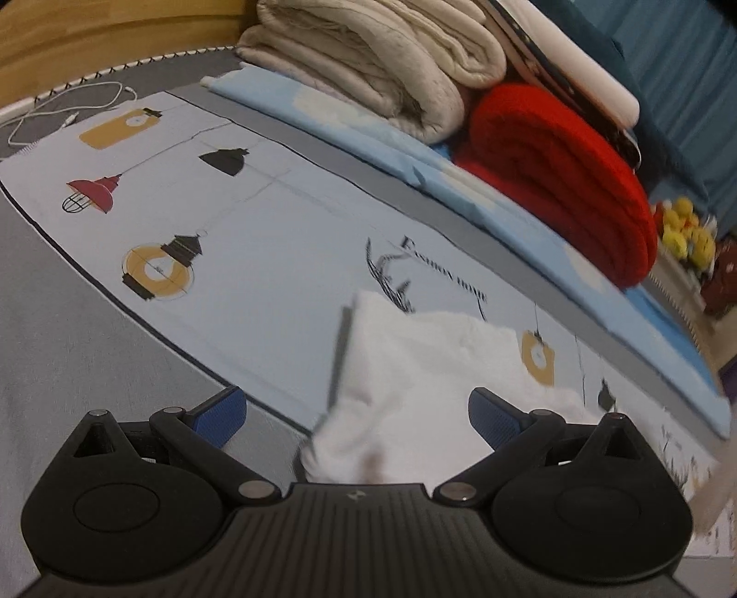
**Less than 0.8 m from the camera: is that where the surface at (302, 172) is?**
yes

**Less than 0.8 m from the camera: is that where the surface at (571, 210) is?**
yes

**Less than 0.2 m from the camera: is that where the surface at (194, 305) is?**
no

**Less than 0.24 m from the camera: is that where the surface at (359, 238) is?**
no

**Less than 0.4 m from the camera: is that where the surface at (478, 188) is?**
no

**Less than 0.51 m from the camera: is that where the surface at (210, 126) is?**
yes

